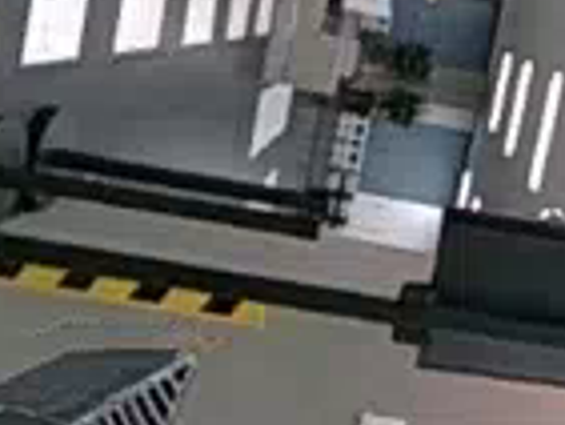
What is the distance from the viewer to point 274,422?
246.2cm

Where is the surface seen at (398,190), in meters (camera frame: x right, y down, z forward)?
(1.455, -0.269, 10.904)

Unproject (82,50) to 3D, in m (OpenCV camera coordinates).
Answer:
(-0.611, -0.522, 2.942)

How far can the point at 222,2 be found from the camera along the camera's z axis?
4.576 m

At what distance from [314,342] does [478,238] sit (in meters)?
0.831

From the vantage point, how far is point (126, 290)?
2423 mm

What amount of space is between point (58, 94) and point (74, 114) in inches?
6.64

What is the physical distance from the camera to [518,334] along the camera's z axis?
158.7 cm

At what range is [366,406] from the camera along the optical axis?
7.963ft

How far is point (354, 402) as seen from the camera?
242.9 centimetres

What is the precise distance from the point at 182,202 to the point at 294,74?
4292 millimetres

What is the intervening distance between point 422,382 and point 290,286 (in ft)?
2.906

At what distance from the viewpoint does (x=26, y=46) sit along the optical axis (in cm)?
253.6

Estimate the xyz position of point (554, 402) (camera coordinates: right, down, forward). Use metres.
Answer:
(0.747, 0.532, 2.365)

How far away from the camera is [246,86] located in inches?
225.49

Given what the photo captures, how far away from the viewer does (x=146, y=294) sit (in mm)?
2419

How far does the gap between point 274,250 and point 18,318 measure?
65.4cm
